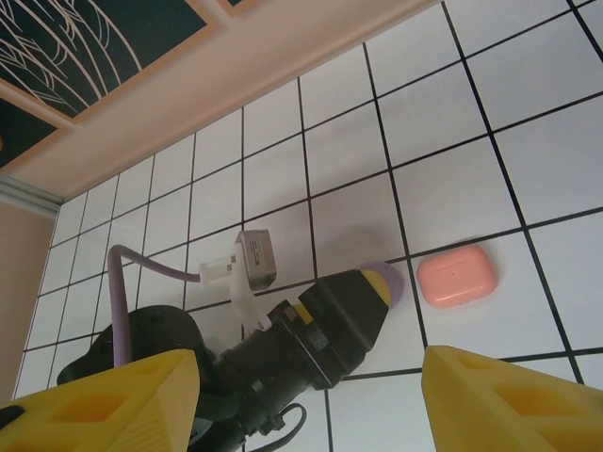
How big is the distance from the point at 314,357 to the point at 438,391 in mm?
162

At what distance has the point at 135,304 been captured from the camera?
54.3 cm

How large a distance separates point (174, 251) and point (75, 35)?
12.42 inches

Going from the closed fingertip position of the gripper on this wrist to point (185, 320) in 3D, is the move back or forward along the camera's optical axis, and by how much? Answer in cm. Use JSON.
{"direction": "forward", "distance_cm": 11.6}

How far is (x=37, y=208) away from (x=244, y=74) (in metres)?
0.580

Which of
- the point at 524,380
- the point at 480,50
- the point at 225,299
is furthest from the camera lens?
the point at 225,299

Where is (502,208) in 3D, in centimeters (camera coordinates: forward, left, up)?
(32.2, -17.5, 1.9)

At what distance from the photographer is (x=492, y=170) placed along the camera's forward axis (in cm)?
33.8

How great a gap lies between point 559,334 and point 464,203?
0.129 meters

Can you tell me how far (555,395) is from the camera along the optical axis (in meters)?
0.066

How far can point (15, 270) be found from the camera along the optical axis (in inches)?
29.19

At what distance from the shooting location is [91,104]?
0.596 meters

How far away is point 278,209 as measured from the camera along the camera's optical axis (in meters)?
0.459

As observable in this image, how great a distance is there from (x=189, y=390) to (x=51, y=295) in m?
0.744

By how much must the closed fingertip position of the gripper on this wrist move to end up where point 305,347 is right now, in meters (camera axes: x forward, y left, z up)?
(0.146, -0.001, -0.041)

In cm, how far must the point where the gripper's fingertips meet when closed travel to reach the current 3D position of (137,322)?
14.2

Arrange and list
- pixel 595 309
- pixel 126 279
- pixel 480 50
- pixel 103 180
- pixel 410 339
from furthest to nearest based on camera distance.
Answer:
pixel 103 180 → pixel 126 279 → pixel 480 50 → pixel 410 339 → pixel 595 309

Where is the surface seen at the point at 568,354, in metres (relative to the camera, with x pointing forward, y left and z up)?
(0.265, -0.192, -0.090)

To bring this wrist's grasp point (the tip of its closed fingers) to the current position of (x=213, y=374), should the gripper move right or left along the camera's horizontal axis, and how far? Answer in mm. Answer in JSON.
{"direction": "left", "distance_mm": 51}

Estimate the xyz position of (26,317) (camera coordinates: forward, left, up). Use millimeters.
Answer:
(706, 526, -169)

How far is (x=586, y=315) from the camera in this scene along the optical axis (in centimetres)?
26.7

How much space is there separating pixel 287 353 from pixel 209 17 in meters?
0.438

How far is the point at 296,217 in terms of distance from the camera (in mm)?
440

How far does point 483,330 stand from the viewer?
29.8 cm

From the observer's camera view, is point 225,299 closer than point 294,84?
Yes

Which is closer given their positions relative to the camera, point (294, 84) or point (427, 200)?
point (427, 200)

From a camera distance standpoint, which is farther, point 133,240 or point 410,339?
point 133,240
